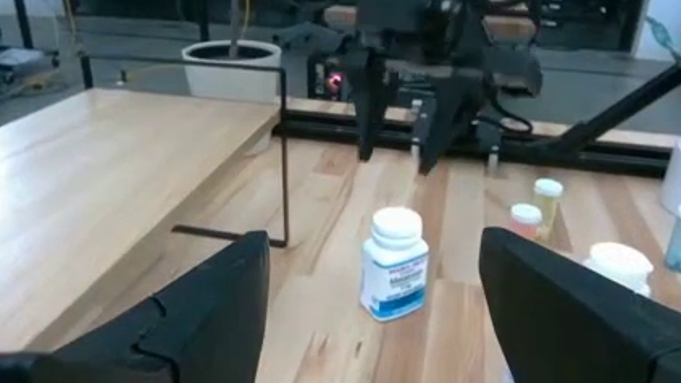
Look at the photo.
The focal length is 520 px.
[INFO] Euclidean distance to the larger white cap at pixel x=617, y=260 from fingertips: 0.33 m.
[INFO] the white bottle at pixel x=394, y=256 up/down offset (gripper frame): 0.15 m down.
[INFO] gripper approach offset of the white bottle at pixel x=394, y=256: 0.26 m.
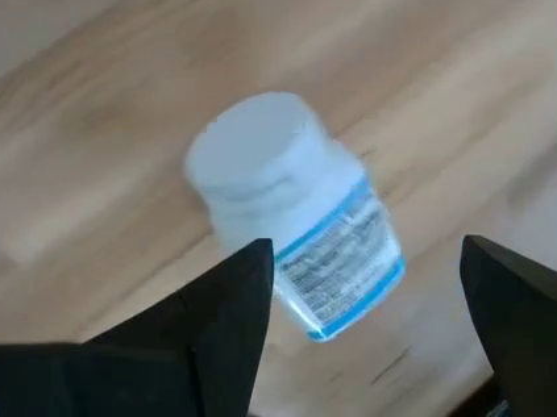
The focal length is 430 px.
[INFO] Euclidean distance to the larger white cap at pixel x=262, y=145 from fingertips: 0.04 m.
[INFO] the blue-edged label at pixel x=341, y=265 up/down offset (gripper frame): 0.02 m down.
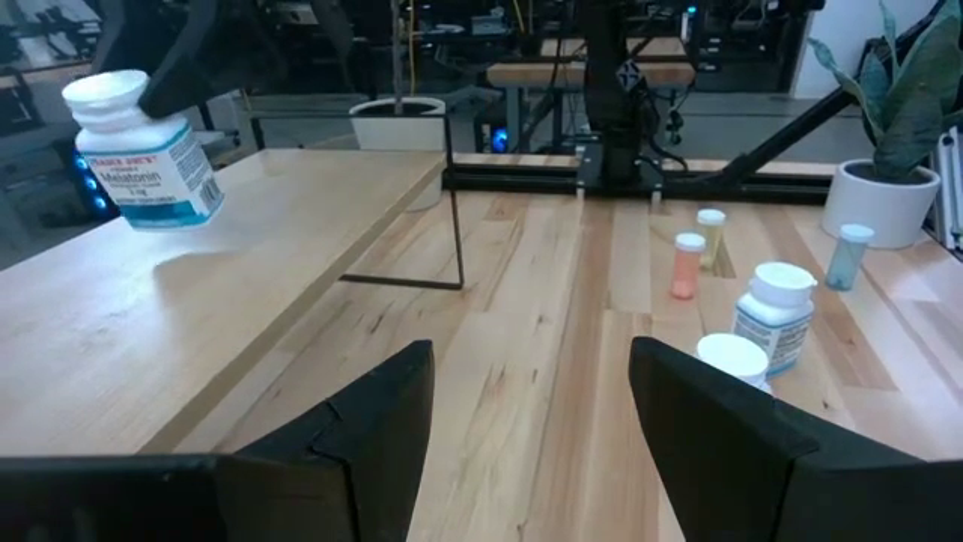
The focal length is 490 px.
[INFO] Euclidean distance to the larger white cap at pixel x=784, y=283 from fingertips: 0.31 m.
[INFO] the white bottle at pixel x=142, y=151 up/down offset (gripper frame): 0.03 m up.
